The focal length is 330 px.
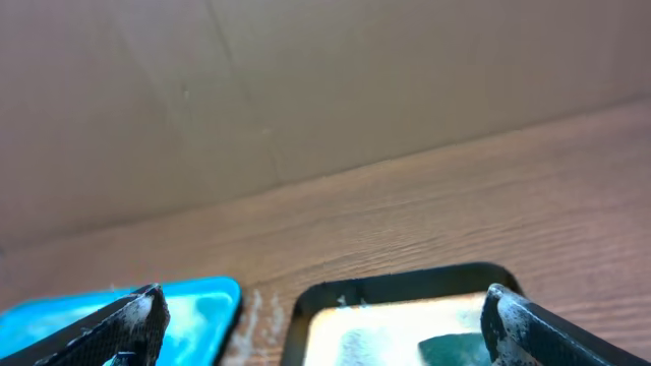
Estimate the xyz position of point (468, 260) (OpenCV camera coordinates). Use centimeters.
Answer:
(15.2, 8.2, 34.2)

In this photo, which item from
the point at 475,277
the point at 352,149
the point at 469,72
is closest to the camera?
the point at 475,277

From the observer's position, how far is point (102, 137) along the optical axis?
0.636 meters

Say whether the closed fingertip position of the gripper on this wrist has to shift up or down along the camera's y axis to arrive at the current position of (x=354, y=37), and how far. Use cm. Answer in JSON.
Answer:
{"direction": "up", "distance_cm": 26.9}

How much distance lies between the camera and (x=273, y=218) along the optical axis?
0.558 meters

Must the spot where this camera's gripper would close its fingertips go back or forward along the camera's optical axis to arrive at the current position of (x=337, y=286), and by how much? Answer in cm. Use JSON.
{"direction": "forward", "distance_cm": 21.8}

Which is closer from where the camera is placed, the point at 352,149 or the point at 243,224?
the point at 243,224

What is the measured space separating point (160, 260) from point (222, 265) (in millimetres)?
141

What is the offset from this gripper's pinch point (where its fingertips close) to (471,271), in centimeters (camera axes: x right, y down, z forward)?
(12.9, 4.3, 19.0)

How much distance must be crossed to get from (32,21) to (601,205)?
85.6 cm

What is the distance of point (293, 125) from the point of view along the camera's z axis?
1.993 ft

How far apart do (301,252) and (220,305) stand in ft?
0.392

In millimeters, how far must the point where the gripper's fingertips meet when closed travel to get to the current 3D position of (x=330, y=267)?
313

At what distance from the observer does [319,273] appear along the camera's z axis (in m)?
0.394

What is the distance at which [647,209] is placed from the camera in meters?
0.332

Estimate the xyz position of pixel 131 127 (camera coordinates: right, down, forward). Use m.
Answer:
(-0.361, -0.103, 0.622)

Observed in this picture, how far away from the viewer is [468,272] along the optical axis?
0.285 metres

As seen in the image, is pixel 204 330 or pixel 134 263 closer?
pixel 204 330

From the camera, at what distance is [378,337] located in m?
0.280

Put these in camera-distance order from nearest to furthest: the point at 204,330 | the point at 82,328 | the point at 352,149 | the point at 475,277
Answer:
the point at 82,328 → the point at 475,277 → the point at 204,330 → the point at 352,149

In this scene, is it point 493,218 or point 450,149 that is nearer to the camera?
point 493,218

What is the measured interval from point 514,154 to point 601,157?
10.5 cm

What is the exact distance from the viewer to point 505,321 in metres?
0.084

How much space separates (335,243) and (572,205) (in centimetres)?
28.0

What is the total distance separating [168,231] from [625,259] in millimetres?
661

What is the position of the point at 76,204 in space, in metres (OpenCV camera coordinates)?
(-0.540, 0.051, 0.719)

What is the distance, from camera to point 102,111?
60.9cm
